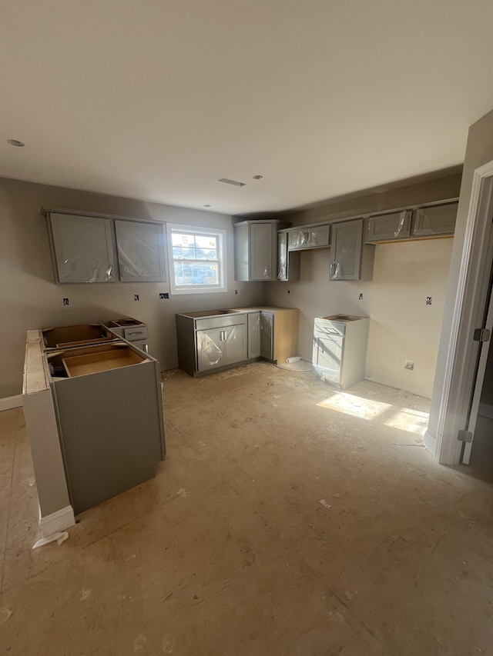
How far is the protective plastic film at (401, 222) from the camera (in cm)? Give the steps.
Edge pixels: (403, 210), (398, 237)
True span ≈ 30.4 cm
Apparent span = √((403 − 398)² + (237 − 210)²) = 27 px
Focal length ≈ 270 px
Depth = focal length × true span / apparent span = 270 × 30.4 / 27 = 304.0 cm
